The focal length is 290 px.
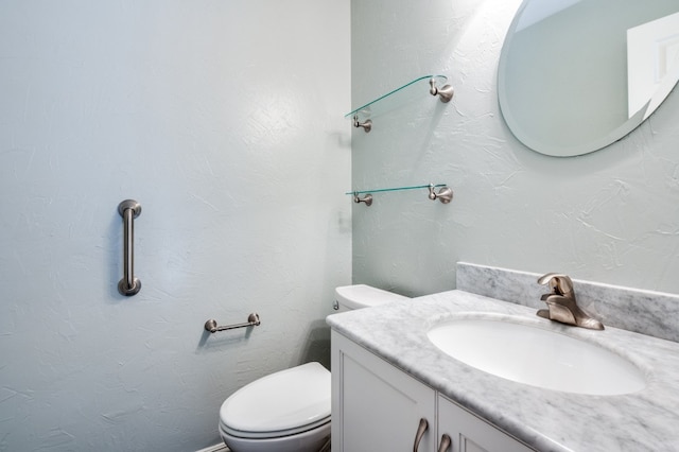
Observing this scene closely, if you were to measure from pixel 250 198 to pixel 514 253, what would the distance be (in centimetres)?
101

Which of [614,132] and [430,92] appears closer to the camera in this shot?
[614,132]

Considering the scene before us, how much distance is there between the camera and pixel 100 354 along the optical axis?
3.36 feet

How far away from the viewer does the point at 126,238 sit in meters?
1.01

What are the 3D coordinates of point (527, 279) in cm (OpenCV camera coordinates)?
(51, 14, 79)

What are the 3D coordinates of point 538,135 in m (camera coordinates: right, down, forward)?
(0.54, -0.24, 0.78)

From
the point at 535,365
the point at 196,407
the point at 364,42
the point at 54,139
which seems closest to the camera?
the point at 535,365

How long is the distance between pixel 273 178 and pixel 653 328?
4.13ft

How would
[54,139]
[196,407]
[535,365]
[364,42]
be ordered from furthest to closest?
1. [364,42]
2. [196,407]
3. [54,139]
4. [535,365]

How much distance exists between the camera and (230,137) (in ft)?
4.04

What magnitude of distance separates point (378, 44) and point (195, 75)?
812 millimetres

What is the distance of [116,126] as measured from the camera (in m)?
1.04

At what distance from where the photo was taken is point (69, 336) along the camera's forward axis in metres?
0.99

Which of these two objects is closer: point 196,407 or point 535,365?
point 535,365

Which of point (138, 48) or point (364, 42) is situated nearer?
point (138, 48)

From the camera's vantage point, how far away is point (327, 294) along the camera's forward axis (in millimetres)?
1478

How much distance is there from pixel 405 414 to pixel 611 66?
87 centimetres

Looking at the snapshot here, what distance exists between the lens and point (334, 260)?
59.1 inches

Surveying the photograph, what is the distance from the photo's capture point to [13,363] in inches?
36.3

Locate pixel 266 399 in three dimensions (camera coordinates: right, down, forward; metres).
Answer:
(-0.25, 0.59, 0.99)

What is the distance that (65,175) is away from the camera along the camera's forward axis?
98 centimetres

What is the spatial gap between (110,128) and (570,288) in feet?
4.84

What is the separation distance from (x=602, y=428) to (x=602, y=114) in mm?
671
